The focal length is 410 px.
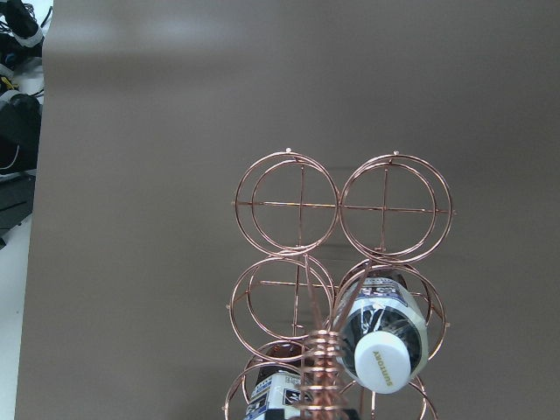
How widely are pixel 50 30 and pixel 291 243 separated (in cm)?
44.5

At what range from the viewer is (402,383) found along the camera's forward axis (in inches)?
10.67

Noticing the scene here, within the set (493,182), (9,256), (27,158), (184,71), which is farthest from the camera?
(9,256)

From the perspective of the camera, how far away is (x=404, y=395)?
0.483m

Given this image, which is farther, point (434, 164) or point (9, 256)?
point (9, 256)

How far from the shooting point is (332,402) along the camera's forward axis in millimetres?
292

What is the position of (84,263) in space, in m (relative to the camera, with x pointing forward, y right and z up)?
(0.534, -0.257, -0.067)

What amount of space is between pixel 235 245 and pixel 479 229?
296 mm

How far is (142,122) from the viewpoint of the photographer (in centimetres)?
54.0

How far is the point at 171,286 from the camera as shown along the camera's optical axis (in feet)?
1.708

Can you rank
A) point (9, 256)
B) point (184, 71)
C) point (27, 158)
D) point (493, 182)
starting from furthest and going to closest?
1. point (9, 256)
2. point (27, 158)
3. point (184, 71)
4. point (493, 182)

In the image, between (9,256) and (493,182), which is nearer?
(493,182)

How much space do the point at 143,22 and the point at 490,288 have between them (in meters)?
0.559

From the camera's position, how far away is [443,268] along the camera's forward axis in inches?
19.21

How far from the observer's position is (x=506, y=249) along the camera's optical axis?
48.2 cm

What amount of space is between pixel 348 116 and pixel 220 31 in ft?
0.672

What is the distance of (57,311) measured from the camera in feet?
1.750

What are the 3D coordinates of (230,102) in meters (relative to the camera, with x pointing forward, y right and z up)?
(0.529, -0.065, 0.143)

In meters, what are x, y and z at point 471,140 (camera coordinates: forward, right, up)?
(0.494, 0.232, 0.088)

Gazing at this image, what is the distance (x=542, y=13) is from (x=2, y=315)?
0.881 meters

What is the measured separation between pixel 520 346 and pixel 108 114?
59.0 cm

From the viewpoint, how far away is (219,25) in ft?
1.765

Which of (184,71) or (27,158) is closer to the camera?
(184,71)
